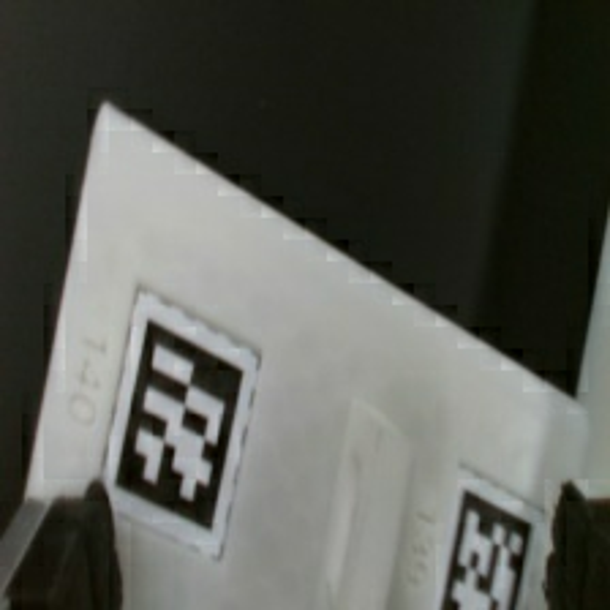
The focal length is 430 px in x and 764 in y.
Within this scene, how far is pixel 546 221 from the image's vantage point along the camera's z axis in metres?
0.117

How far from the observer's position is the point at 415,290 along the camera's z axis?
0.361ft

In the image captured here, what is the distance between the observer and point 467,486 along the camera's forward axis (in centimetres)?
10.3

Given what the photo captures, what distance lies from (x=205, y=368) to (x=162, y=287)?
13mm

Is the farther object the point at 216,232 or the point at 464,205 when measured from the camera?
the point at 464,205

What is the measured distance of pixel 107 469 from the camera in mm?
87

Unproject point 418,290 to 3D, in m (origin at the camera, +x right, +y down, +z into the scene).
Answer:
(0.028, -0.001, 0.110)

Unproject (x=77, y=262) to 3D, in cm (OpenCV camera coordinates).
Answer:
(-4.6, -0.4, 8.5)

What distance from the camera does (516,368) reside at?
0.346ft

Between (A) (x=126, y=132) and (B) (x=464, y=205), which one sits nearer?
(A) (x=126, y=132)

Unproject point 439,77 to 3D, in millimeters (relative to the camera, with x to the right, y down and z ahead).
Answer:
(33, -32, 110)

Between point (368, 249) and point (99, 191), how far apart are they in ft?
0.200

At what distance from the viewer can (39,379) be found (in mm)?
94

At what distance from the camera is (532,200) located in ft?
0.379

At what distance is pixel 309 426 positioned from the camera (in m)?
0.095

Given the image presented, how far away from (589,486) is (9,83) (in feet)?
0.481

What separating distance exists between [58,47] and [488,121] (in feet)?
0.337

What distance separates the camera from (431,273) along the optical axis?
11.1 cm

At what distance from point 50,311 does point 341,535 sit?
0.068 m
